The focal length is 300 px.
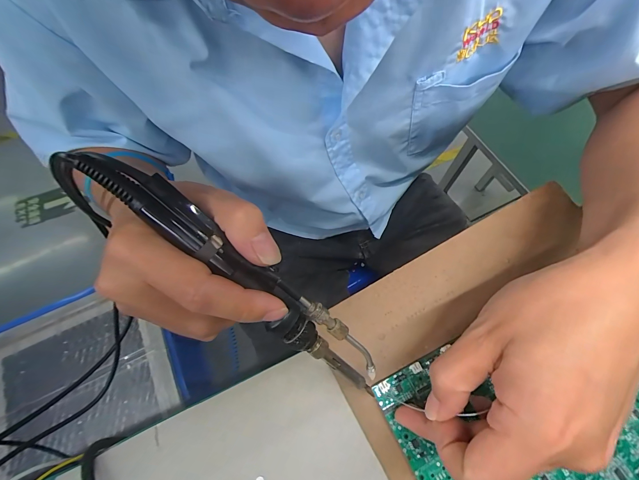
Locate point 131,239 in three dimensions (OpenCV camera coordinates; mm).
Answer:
(-91, 0, 144)

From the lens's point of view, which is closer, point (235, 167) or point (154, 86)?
point (154, 86)

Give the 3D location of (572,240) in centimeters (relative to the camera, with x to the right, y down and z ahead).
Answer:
(23.1, 0.0, 27.0)

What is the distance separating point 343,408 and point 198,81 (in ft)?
0.871

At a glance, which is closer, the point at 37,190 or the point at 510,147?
the point at 510,147

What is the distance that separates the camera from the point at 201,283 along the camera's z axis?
0.466 ft

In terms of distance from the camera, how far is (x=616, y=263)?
0.139 meters

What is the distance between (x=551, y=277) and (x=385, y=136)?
22.9 cm

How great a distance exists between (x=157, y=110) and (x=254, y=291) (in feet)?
0.633

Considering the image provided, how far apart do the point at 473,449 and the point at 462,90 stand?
0.894ft

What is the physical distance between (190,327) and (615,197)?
10.52 inches

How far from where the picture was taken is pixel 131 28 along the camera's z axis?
0.646 ft

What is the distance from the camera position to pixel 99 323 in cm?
70.0

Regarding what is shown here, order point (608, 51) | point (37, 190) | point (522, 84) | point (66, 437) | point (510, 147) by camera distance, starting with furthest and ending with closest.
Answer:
1. point (37, 190)
2. point (510, 147)
3. point (66, 437)
4. point (522, 84)
5. point (608, 51)

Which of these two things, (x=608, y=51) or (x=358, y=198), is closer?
(x=608, y=51)

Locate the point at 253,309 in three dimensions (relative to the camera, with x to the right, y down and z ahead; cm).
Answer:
(-3.4, 3.5, 15.1)

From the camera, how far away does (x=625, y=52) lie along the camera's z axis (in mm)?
208

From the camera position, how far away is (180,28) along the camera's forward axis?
0.650 feet

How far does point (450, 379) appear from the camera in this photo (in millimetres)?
158

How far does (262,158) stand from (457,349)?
233 millimetres

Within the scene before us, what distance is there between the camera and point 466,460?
13.8 cm

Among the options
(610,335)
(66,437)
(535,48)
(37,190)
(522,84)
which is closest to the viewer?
(610,335)

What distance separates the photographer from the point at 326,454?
0.205m
